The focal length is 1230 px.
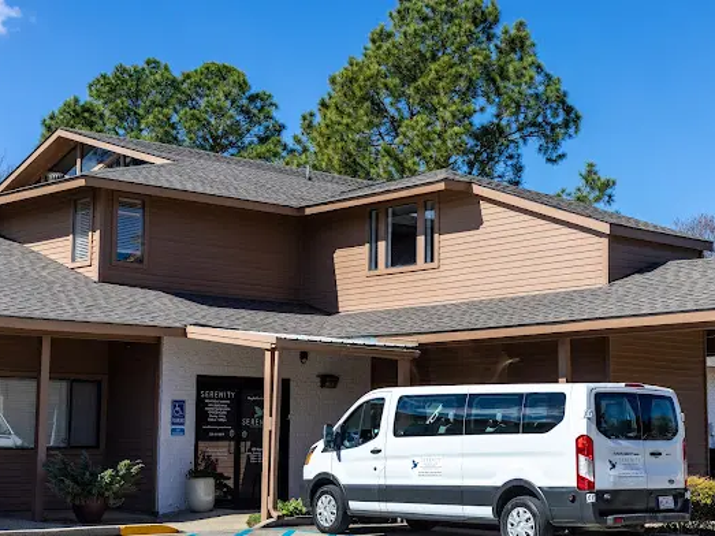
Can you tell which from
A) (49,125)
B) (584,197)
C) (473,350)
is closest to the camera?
(473,350)

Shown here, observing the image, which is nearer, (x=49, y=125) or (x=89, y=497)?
(x=89, y=497)

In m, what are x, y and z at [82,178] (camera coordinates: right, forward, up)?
(-4.99, 22.39, 1.63)

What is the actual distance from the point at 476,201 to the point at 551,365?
3874mm

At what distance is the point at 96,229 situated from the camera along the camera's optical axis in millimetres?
23140

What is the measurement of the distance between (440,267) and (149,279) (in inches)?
220

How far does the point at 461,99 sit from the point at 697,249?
22.9 m

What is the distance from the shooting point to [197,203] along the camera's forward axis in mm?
24490

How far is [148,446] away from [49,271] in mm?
4177

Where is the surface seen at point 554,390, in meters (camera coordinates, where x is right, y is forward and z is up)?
(2.39, 14.81, -1.48)

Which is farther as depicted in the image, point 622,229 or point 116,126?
point 116,126

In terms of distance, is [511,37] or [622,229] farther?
[511,37]

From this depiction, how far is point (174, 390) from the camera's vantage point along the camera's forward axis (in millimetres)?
21128

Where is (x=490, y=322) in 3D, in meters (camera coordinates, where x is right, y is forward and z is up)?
(2.14, 19.74, -0.87)

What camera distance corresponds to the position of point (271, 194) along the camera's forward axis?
26.1m

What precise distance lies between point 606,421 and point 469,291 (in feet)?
27.5

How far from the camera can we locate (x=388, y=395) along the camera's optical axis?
665 inches

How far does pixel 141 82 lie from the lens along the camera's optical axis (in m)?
55.3

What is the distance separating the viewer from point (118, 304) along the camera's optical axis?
2125cm

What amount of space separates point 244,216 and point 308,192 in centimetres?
268

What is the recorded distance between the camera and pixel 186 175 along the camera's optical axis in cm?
2540

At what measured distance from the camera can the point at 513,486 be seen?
14.8m

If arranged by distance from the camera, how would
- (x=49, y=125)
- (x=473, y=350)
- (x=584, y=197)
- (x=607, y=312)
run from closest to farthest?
(x=607, y=312), (x=473, y=350), (x=584, y=197), (x=49, y=125)
